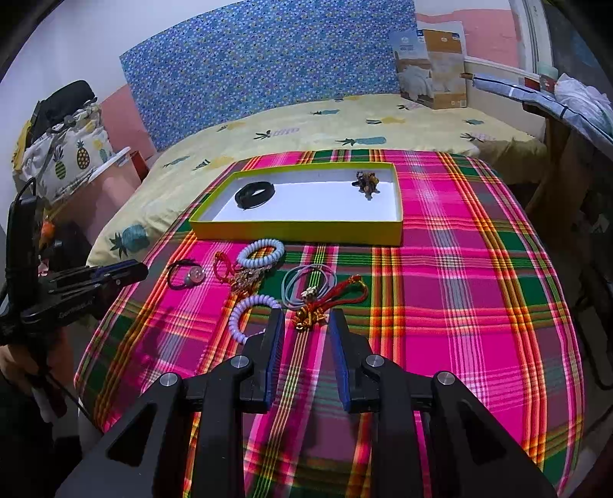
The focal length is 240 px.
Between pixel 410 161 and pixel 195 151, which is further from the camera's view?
pixel 195 151

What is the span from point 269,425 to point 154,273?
0.846ft

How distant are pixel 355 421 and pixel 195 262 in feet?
0.852

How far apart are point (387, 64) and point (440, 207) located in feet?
5.027

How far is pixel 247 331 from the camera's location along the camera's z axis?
0.207m

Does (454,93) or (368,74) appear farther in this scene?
(368,74)

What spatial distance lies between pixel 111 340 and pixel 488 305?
0.429m

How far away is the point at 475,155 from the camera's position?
0.578m

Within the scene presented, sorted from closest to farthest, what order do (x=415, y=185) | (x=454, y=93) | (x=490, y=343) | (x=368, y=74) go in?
(x=490, y=343) < (x=415, y=185) < (x=454, y=93) < (x=368, y=74)

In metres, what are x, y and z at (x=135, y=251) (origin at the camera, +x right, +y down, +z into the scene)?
(-0.537, -0.017, 0.605)

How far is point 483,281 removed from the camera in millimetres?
190

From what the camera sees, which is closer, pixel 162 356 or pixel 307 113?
pixel 162 356

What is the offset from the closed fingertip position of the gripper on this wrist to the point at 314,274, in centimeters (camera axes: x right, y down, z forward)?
(0.8, -1.9, 11.1)

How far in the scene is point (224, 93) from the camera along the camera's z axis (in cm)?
113.3

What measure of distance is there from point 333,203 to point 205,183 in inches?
19.75

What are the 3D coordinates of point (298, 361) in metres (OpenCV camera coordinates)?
(-0.005, 0.084, 0.178)

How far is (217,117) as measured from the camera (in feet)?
4.045

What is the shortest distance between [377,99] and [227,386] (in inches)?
63.26

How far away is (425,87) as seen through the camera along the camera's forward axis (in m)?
0.980

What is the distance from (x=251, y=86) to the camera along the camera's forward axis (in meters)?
1.135

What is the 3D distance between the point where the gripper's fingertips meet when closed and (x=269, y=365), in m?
0.052

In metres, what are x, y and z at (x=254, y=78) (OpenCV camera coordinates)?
(-0.305, -1.083, 1.105)

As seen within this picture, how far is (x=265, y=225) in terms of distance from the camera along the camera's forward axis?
0.268m

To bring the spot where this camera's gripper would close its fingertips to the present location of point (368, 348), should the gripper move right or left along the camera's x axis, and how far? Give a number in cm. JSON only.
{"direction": "right", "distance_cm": 2.5}

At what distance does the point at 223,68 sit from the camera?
3.325 feet

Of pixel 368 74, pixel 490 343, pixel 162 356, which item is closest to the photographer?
pixel 490 343

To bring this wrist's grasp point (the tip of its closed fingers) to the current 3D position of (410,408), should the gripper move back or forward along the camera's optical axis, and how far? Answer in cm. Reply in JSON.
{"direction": "back", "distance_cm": 7.5}
